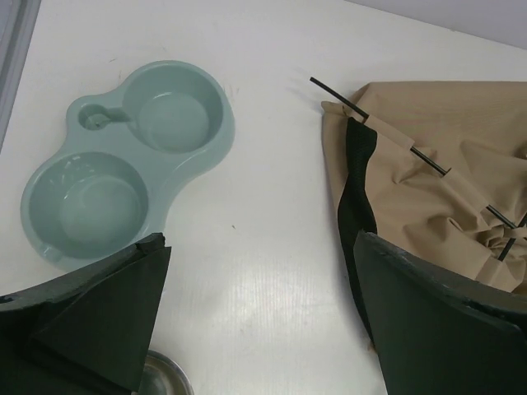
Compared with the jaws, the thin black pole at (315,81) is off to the right.
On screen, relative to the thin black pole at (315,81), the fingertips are lower.
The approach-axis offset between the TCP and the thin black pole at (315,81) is 354 millimeters.
